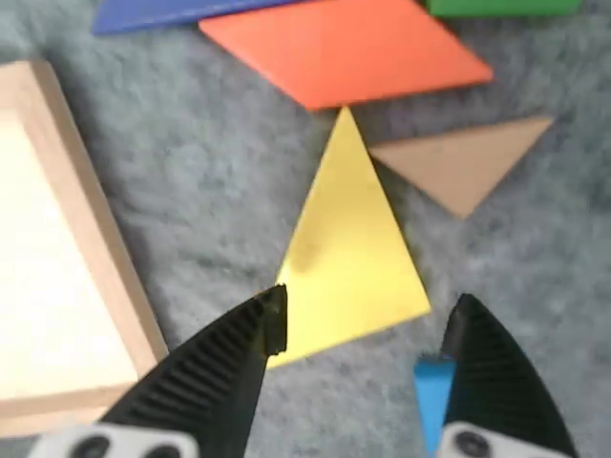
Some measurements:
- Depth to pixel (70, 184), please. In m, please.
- around 0.120 metres
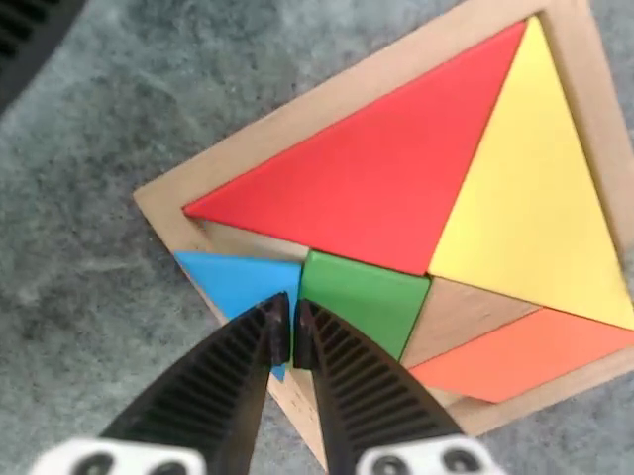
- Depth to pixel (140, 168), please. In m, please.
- around 0.121 metres
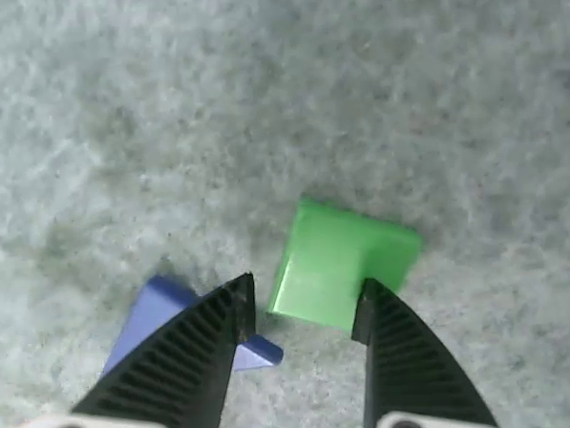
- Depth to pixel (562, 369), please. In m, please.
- around 0.125 metres
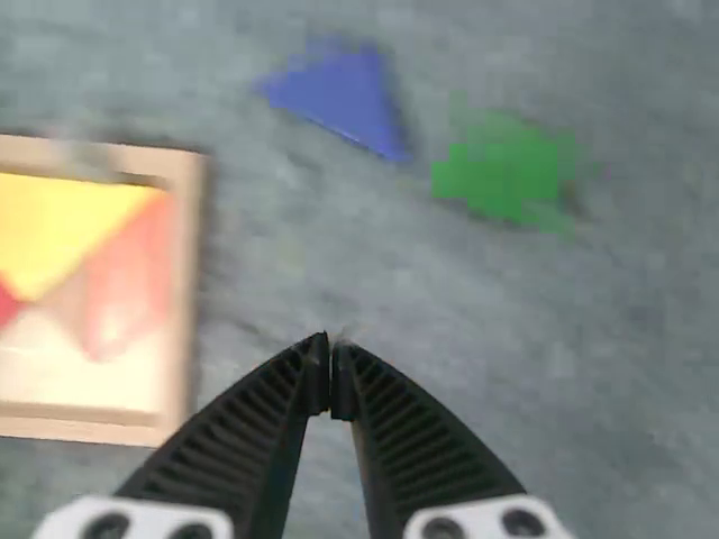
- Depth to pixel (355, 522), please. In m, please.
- around 0.221 metres
